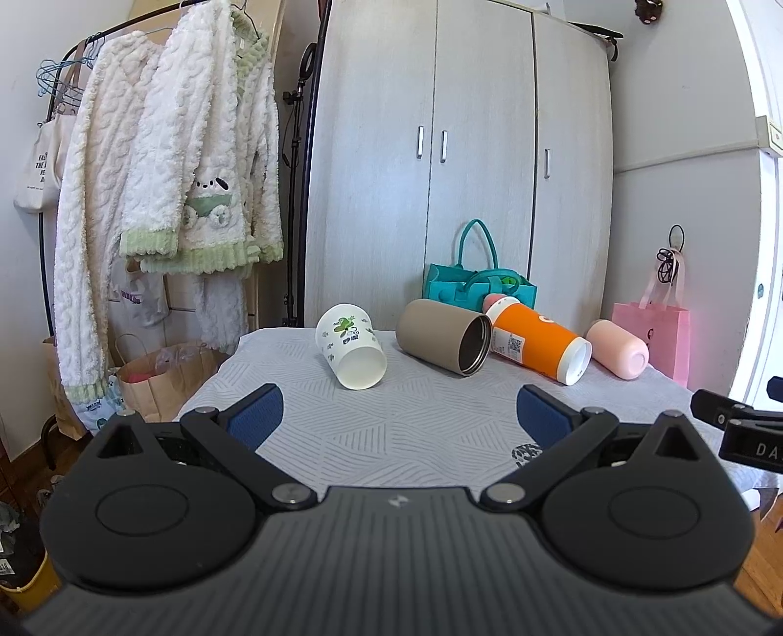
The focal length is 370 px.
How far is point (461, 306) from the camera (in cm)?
90.1
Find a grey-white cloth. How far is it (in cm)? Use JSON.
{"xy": [425, 427], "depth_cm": 30.0}
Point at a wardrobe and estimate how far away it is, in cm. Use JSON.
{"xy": [455, 111], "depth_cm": 98.7}
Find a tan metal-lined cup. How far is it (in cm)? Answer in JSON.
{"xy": [447, 336], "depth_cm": 40.6}
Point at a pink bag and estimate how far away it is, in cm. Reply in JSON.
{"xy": [661, 325], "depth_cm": 81.7}
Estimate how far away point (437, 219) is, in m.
1.050
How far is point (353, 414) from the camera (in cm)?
31.1
